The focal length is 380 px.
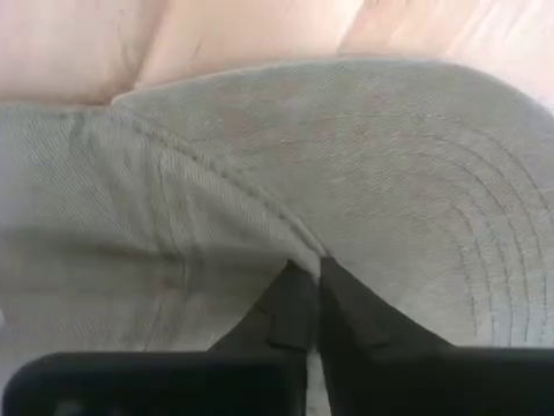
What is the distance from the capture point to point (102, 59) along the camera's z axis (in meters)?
0.098

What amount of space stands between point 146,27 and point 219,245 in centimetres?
6.1

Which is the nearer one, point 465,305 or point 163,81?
point 163,81

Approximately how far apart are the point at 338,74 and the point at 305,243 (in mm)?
48

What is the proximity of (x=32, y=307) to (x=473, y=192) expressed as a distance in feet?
0.446

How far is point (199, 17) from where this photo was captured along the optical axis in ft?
0.315

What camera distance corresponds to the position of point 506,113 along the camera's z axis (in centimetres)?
10.8

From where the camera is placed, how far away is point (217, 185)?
10.3 cm

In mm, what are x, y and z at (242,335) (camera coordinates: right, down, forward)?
(-6, 21, 62)

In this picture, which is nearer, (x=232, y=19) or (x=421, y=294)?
(x=232, y=19)

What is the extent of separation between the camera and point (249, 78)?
99 millimetres

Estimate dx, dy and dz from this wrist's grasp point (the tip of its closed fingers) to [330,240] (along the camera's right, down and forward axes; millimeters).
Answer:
(6, -9, 5)

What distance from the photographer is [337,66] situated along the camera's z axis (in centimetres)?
10.0

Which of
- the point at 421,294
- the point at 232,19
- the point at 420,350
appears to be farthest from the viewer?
the point at 421,294

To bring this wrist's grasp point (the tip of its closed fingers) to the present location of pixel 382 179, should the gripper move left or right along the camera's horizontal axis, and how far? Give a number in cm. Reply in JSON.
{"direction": "right", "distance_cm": 2.1}

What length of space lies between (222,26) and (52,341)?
0.333ft

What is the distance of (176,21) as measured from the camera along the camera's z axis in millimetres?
96

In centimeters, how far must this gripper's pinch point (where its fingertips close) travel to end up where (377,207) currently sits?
2.9

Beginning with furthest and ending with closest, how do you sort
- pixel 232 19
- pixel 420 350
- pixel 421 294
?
1. pixel 421 294
2. pixel 232 19
3. pixel 420 350

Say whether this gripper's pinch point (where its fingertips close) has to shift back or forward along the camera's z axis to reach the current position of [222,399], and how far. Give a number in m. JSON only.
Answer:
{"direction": "back", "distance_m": 0.074}

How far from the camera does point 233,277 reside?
112mm

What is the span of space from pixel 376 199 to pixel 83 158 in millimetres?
83

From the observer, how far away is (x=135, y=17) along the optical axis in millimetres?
95

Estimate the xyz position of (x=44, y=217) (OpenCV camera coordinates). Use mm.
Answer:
(-64, 3, 102)

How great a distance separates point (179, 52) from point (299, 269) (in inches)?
2.57

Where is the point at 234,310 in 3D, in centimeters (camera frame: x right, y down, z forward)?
(-1.3, 3.1, 11.3)

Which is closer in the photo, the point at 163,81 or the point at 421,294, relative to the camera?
the point at 163,81
